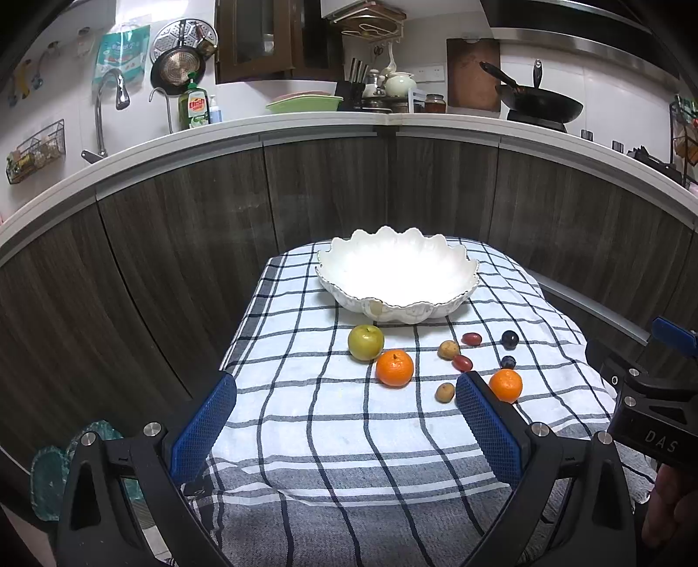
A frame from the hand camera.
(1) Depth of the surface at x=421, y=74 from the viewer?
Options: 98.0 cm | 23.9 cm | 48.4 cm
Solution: 98.0 cm
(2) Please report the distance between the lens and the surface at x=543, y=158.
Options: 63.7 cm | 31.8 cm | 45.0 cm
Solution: 45.0 cm
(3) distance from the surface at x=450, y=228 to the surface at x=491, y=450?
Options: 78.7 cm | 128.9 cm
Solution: 78.7 cm
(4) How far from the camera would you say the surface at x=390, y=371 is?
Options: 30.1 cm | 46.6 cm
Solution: 30.1 cm
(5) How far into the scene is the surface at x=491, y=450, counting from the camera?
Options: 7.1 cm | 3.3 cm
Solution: 7.1 cm
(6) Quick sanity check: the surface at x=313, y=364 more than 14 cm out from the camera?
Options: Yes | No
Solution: Yes
